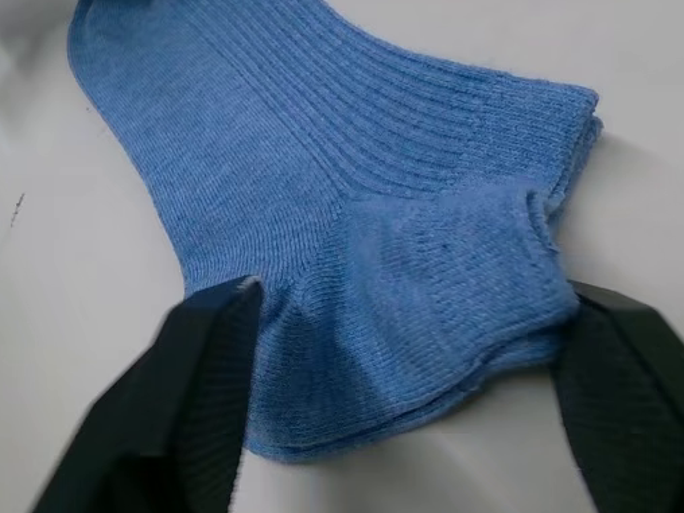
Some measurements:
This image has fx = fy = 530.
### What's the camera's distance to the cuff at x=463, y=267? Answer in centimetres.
Approx. 9 cm.

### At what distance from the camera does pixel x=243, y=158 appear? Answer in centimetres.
Approx. 15 cm.

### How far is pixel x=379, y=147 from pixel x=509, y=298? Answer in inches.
Approx. 2 in.

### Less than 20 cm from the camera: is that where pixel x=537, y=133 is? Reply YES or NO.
YES.

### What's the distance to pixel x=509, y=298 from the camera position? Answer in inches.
Approx. 3 in.

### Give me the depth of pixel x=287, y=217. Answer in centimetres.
Approx. 13 cm.

